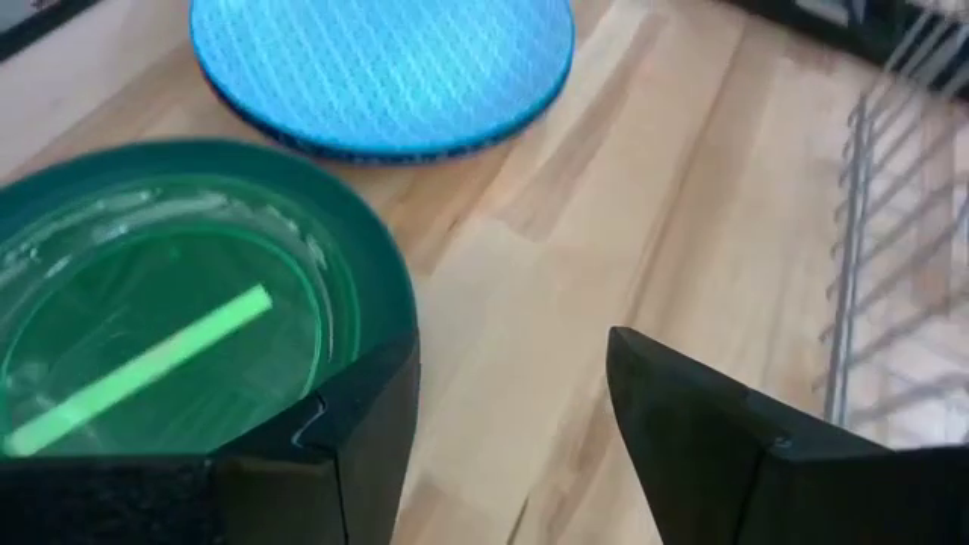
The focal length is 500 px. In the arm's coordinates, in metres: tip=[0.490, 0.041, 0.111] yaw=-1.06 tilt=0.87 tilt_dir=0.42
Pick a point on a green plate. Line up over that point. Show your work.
Green plate: at (206, 282)
Where the gripper would land: (473, 446)
Offset right in the picture ≈ -0.124 m
Offset up in the picture ≈ 0.065 m
Picture right, in the arm's axes = (cos(yaw), sin(yaw)) = (cos(-1.06), sin(-1.06)) = (0.489, -0.872)
Picture up, in the arm's axes = (-sin(yaw), cos(yaw)) = (0.872, 0.489)
Move = offset right × picture right + offset up × picture up = -0.124 × (0.489, -0.872) + 0.065 × (0.872, 0.489) = (-0.004, 0.140) m
Target = tip + move = (0.490, 0.041) + (-0.004, 0.140) = (0.486, 0.181) m
Length of the move = √((-0.004)² + 0.140²) = 0.140 m
Lined up already (within 0.02 m)? 0.140 ≥ 0.02, so no
